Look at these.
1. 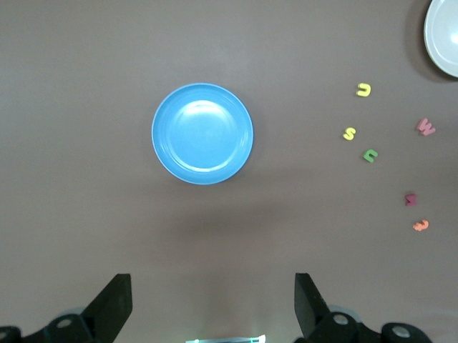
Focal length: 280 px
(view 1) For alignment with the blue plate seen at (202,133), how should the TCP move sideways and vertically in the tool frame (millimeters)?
49 left; 109 up
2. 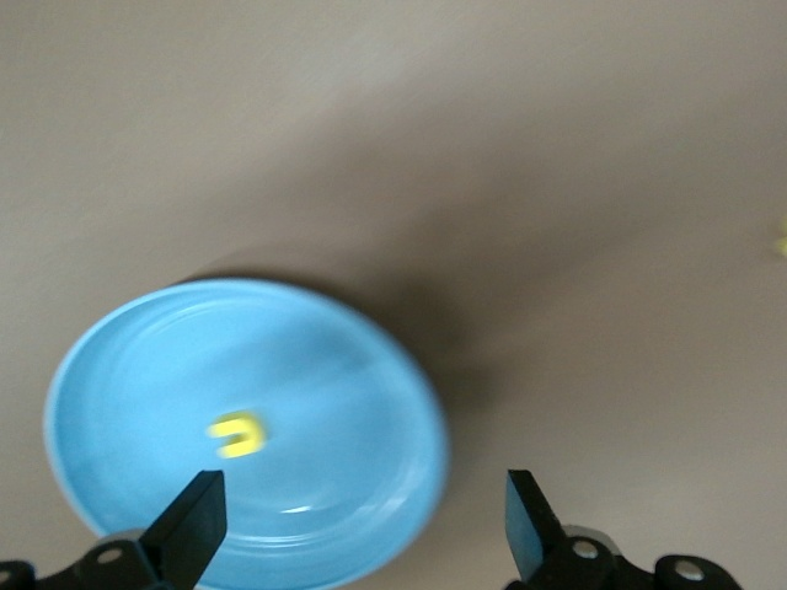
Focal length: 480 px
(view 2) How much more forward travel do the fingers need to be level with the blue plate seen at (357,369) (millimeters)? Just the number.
79
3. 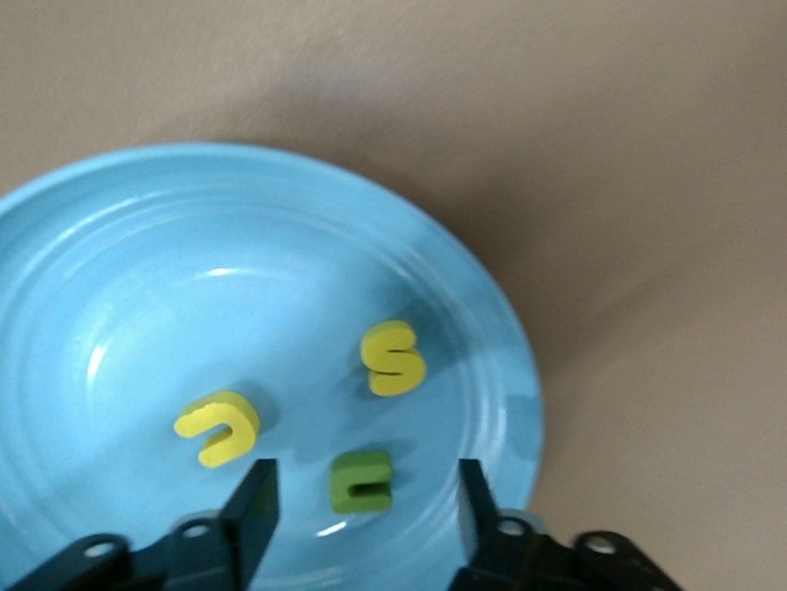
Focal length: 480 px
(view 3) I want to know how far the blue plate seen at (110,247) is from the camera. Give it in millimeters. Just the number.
138
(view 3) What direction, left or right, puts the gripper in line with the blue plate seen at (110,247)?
left
